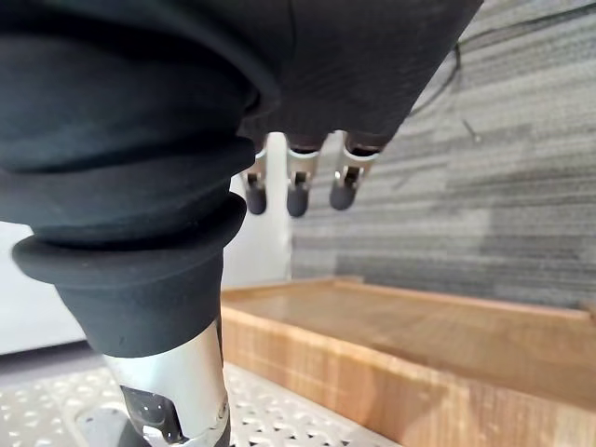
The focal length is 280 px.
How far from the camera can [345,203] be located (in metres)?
0.184

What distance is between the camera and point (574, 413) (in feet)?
0.442

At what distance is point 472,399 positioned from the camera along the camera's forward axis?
15.8cm

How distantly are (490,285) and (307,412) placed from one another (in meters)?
0.405

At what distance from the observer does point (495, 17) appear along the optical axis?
44.2 cm

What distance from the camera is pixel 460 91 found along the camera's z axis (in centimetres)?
47.9

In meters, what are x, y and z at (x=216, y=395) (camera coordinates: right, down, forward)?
(-0.022, 0.047, 0.083)

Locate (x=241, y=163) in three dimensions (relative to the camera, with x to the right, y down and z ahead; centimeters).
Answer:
(-1.1, -1.6, 6.1)

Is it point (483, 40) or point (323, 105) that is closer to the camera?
point (323, 105)

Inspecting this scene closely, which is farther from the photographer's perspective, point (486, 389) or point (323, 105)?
point (486, 389)

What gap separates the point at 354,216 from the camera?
0.619 m

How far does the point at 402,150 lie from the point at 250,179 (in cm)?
48.4

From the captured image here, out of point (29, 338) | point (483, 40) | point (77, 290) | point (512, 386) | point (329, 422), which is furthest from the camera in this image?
point (483, 40)

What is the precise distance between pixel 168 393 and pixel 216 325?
2.0 centimetres

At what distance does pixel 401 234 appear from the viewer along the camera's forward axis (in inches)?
21.63

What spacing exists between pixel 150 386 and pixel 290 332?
18.0 cm

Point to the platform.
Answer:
[419,336]

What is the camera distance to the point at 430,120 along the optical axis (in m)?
0.513
